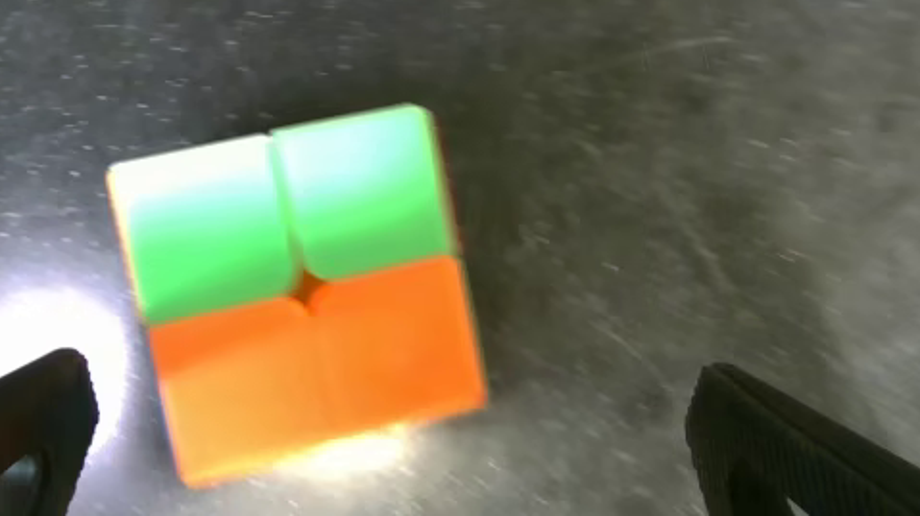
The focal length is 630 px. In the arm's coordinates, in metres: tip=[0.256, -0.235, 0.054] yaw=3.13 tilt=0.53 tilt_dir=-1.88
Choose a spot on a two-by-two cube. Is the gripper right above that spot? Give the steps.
Two-by-two cube: pixel (302, 286)
Spot straight below the gripper: (393, 368)
Gap right in the picture ~ -0.015 m
Gap up in the picture ~ 0.013 m
Picture right, in the arm's axes = (cos(yaw), sin(yaw)) = (cos(3.13), sin(3.13)) = (-1.000, 0.012)
Picture up, in the arm's axes = (-sin(yaw), cos(yaw)) = (-0.012, -1.000)
Move = gap right * picture right + gap up * picture up = -0.015 * (-1.000, 0.012) + 0.013 * (-0.012, -1.000) = (0.015, -0.013) m
Goal = tip + move = (0.256, -0.235) + (0.015, -0.013) = (0.271, -0.248) m
Length of the move = sqrt(0.015**2 + (-0.013)**2) = 0.01985 m
Lined up (within 0.02 m)? 0.01985 < 0.02, so yes
